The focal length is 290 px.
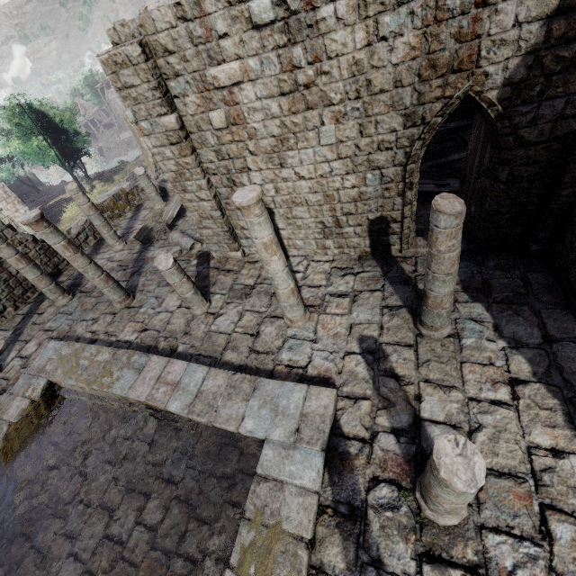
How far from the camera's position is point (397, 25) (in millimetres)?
5312

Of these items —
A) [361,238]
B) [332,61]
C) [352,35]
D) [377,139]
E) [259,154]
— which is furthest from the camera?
[361,238]

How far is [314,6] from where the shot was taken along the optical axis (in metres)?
5.45

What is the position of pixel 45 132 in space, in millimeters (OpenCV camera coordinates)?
(-21357, -13670, 25359)

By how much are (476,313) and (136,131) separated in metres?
20.9

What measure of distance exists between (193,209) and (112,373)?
5.55m

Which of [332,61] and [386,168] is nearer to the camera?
[332,61]

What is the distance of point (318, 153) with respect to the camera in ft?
24.4

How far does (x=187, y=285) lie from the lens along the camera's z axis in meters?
8.64

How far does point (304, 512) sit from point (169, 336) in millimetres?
6205

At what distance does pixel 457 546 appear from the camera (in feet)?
14.1

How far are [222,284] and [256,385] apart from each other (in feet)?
14.6

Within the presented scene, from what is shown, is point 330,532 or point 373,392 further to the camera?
point 373,392

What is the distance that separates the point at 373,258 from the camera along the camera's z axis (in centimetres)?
915

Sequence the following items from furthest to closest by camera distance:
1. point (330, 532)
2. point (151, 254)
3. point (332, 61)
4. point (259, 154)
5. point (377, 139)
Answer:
point (151, 254) → point (259, 154) → point (377, 139) → point (332, 61) → point (330, 532)

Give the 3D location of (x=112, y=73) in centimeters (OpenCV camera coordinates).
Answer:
(-420, -515, 691)

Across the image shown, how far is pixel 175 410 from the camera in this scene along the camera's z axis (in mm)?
6785

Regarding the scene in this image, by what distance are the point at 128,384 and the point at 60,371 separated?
2.87 meters

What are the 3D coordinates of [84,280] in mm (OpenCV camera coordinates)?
(-9207, -346, 13008)

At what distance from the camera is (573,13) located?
4.61 metres

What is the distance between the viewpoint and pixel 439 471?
3.20m

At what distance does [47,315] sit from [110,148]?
7082 centimetres

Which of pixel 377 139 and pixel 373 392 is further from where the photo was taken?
pixel 377 139
